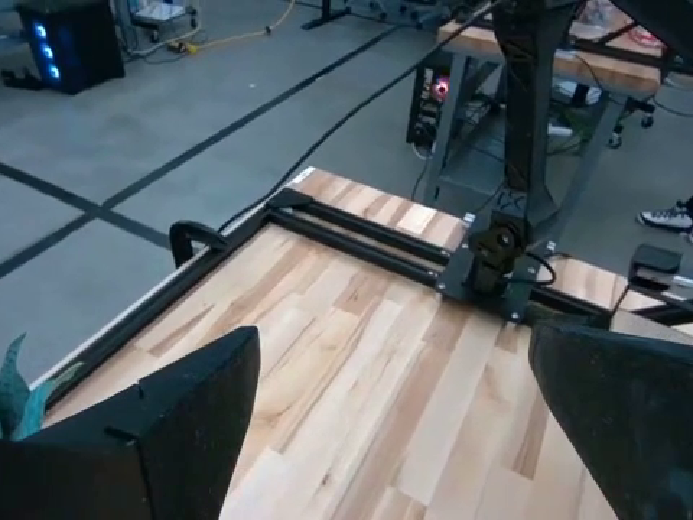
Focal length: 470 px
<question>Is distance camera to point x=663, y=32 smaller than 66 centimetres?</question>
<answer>Yes.</answer>
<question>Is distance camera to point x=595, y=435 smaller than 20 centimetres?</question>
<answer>Yes.</answer>
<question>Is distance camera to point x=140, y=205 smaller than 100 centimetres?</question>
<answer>No.</answer>
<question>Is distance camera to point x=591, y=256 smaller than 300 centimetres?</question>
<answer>Yes.</answer>
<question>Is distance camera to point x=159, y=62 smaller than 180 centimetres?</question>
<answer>No.</answer>
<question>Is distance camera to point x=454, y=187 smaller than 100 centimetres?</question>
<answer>No.</answer>
